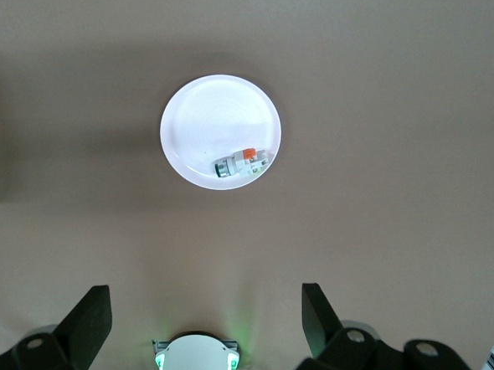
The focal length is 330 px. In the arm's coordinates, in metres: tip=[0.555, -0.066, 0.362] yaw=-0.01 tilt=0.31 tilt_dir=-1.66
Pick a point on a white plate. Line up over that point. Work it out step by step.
White plate: pixel (219, 115)
Spot straight below the gripper: (224, 111)
Error right in the image ≈ -0.007 m
Error up in the image ≈ -0.006 m
Image right, in the arm's axes = (cos(yaw), sin(yaw)) = (cos(-0.01), sin(-0.01)) = (1.000, -0.010)
Image up, in the arm's axes = (-sin(yaw), cos(yaw)) = (0.010, 1.000)
Move = error right × image right + error up × image up = -0.007 × (1.000, -0.010) + (-0.006) × (0.010, 1.000) = (-0.007, -0.006) m
Goal = tip + move = (0.555, -0.066) + (-0.007, -0.006) = (0.548, -0.072) m
Length of the move = √((-0.007)² + (-0.006)²) = 0.009 m
Already lined up (within 0.02 m)? 0.009 < 0.02, so yes
